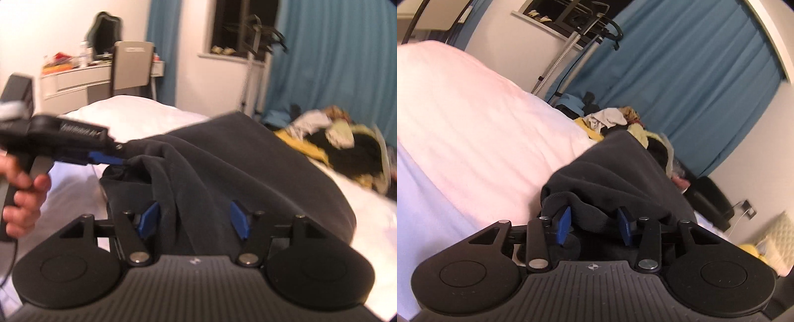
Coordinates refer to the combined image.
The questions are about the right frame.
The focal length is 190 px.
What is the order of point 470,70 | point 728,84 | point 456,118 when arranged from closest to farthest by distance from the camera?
point 456,118
point 470,70
point 728,84

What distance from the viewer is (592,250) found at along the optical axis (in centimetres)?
14.6

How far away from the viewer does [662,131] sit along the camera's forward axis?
1472 mm

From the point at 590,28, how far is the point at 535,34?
532 millimetres

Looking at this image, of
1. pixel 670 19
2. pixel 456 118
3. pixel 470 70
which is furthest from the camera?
pixel 670 19

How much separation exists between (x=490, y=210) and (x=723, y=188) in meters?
1.924

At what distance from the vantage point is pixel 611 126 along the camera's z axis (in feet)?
3.517

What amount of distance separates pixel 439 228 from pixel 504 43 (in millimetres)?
1535

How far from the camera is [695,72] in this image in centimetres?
120.5

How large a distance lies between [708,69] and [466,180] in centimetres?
168.7

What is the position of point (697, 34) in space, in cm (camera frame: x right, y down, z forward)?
(83.0, -104.4, 102.1)

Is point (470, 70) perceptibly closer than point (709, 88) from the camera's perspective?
Yes

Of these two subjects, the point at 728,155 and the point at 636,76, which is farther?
the point at 728,155

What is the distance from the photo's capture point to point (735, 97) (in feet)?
4.176

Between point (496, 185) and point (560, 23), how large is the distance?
4.943 ft

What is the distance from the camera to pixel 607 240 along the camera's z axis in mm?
147

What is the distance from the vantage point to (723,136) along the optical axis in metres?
1.500

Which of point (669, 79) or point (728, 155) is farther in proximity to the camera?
point (728, 155)

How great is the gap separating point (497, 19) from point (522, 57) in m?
0.438

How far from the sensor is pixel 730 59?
1089 mm

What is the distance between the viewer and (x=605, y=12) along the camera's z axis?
769 mm

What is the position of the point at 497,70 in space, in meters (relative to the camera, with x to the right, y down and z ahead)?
(-0.752, -0.762, 1.207)

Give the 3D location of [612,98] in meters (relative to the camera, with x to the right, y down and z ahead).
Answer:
(0.149, -0.510, 1.344)
